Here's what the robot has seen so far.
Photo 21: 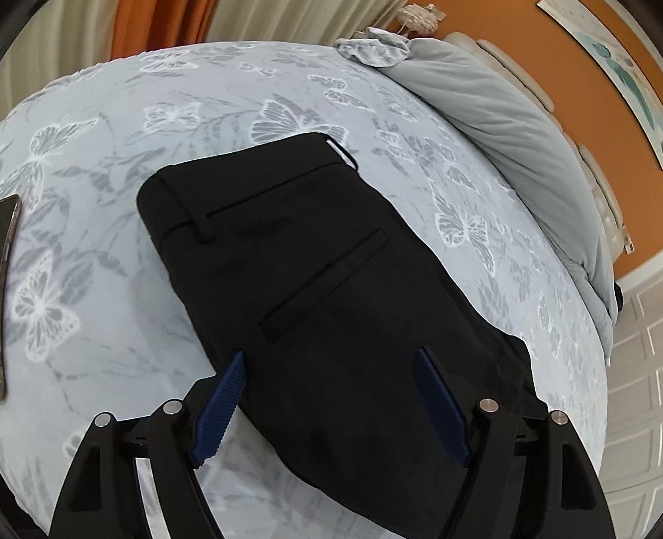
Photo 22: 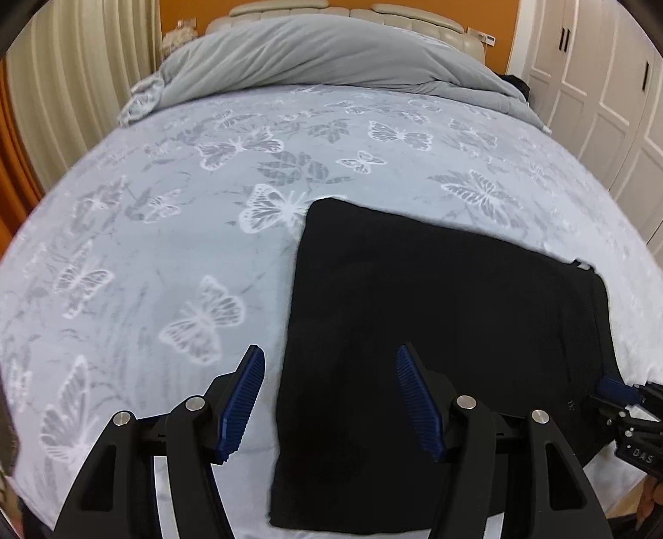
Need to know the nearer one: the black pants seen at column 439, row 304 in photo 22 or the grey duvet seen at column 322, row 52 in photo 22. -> black pants
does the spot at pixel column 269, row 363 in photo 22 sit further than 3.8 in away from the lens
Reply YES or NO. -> YES
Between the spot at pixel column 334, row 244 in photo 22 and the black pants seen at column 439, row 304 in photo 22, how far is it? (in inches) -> 4.2
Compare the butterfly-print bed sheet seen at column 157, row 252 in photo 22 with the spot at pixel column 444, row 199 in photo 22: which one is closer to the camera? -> butterfly-print bed sheet seen at column 157, row 252 in photo 22
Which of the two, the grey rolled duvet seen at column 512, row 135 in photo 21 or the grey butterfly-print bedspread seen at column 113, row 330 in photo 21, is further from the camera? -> grey rolled duvet
